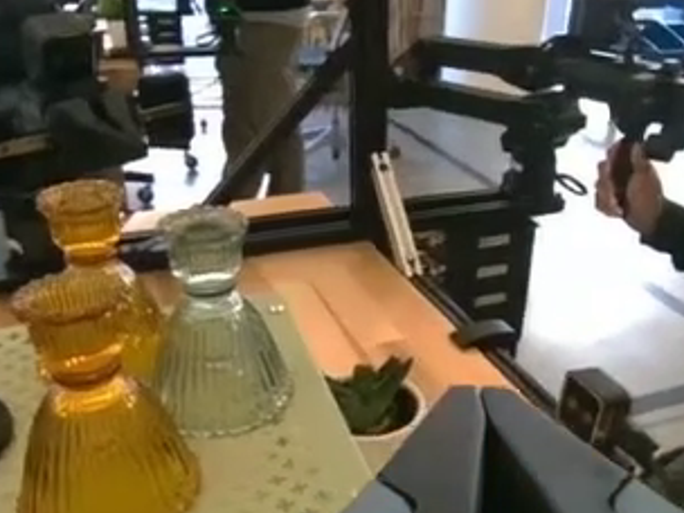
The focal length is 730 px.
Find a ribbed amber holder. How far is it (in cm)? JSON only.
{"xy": [109, 471], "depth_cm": 27.7}
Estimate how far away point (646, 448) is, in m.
0.532
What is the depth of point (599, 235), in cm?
317.5
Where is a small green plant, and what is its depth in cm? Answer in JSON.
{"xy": [363, 392], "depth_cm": 46.1}
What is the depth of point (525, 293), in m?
1.056
